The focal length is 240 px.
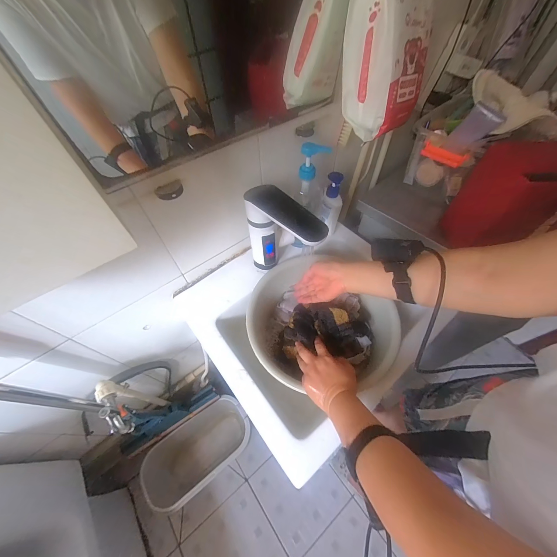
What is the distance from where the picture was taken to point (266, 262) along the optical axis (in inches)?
23.48

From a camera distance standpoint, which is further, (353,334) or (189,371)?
(189,371)

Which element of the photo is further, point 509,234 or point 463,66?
point 463,66

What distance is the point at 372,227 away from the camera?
2.240ft

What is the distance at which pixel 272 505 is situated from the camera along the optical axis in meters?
0.960

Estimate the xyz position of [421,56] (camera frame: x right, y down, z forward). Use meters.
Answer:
(0.264, -0.410, 0.441)

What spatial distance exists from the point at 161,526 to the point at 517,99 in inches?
65.83

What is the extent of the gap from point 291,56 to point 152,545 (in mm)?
1590

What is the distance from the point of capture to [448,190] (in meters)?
0.621

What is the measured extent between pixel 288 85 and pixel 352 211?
40.3 centimetres

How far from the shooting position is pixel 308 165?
500 mm

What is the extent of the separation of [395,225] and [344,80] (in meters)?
0.350

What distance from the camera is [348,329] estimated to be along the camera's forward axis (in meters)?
0.516

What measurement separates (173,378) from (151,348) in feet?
0.894

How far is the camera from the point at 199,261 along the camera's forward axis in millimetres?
591

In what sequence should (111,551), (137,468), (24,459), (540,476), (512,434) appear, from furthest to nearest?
1. (137,468)
2. (111,551)
3. (24,459)
4. (512,434)
5. (540,476)

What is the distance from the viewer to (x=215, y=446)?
42.68 inches

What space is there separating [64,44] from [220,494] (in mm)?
1519

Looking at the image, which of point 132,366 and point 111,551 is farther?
point 111,551

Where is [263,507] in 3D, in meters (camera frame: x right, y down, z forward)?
(-0.058, 0.913, 0.955)

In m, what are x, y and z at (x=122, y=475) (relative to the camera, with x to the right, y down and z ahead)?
(-0.631, 0.796, 0.966)

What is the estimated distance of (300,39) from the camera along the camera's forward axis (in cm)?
46.2

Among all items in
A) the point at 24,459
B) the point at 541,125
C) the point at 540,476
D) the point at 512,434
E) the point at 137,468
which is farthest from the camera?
the point at 137,468
